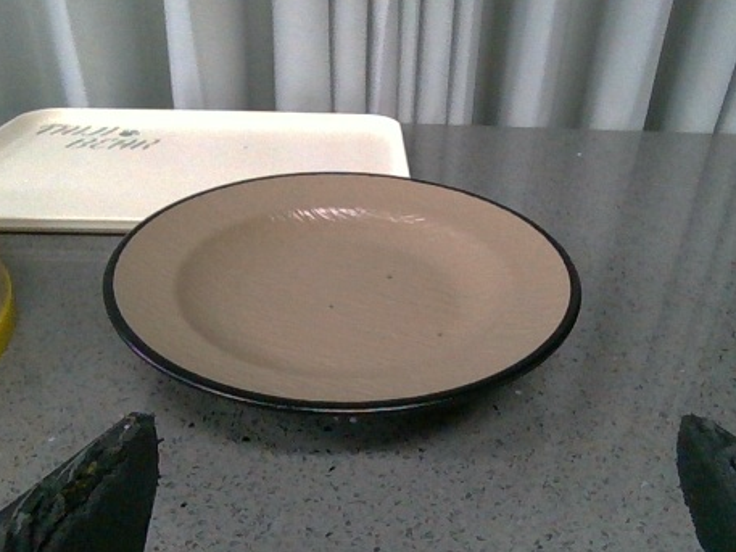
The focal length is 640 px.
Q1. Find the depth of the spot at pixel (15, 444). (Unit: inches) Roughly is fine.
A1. The spot at pixel (15, 444) sits about 10 inches away.

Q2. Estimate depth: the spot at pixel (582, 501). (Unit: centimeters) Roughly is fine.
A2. Estimated at 25 centimeters.

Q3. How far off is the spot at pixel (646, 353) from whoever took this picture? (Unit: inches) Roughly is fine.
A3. Somewhere near 13 inches.

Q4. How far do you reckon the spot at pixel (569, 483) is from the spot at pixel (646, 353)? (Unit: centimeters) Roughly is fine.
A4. It's about 11 centimeters.

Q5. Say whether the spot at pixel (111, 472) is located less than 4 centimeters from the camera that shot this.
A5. No.

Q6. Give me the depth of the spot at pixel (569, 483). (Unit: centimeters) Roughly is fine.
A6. I'd say 26 centimeters.

